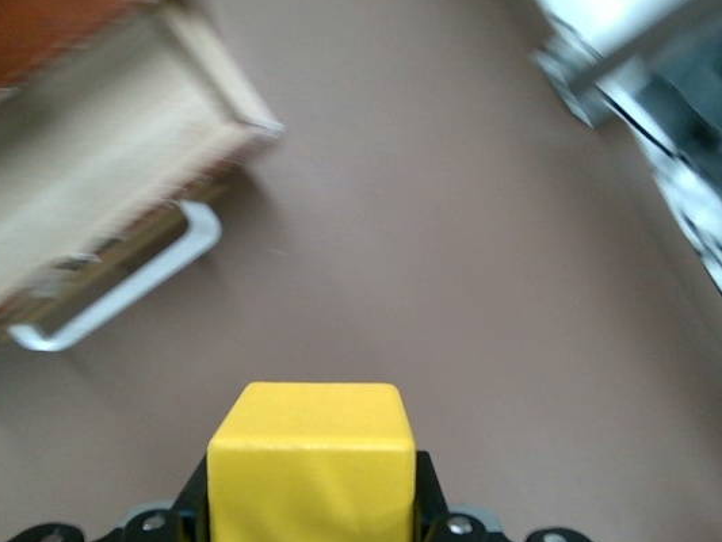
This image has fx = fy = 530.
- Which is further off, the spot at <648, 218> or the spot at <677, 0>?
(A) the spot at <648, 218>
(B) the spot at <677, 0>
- A
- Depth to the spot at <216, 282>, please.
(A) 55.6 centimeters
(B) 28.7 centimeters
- A
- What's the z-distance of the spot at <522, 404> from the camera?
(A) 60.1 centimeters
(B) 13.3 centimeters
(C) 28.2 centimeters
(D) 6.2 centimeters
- A
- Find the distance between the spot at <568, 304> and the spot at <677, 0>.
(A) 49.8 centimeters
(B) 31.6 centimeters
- B
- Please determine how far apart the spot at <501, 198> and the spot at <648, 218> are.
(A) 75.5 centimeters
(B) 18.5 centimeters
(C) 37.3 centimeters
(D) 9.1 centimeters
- B
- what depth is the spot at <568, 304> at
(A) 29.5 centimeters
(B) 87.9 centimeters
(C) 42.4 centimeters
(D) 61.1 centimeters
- D
